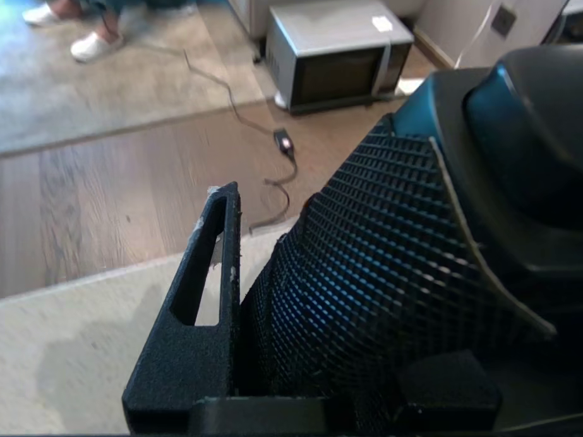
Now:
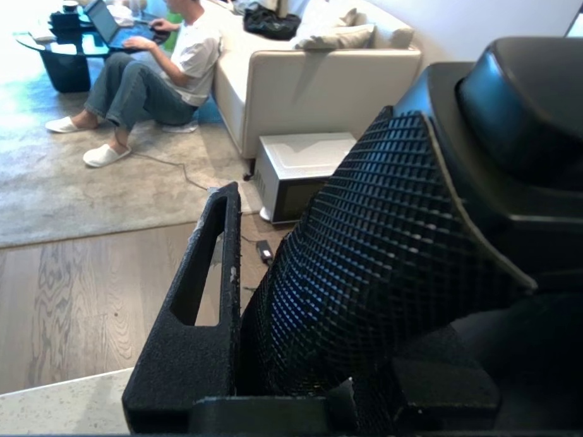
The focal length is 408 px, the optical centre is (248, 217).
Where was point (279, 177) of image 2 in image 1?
[296, 53]
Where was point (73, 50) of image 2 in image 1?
out of view
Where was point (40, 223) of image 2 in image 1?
[33, 128]
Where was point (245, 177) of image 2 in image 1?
[255, 60]
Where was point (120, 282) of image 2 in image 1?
[128, 185]
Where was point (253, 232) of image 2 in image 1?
[268, 120]
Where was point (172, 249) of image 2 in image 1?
[181, 145]
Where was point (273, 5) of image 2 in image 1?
out of view
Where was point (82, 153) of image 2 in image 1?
[69, 46]
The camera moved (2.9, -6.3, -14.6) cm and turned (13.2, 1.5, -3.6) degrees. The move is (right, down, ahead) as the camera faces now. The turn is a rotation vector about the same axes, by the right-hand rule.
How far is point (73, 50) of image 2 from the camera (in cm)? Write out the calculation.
Same point in image 1: out of view, so can't triangulate
Depth by eye ≈ 221.6 cm
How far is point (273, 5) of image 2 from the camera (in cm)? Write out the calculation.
Same point in image 1: out of view, so can't triangulate
Depth by eye ≈ 268.3 cm
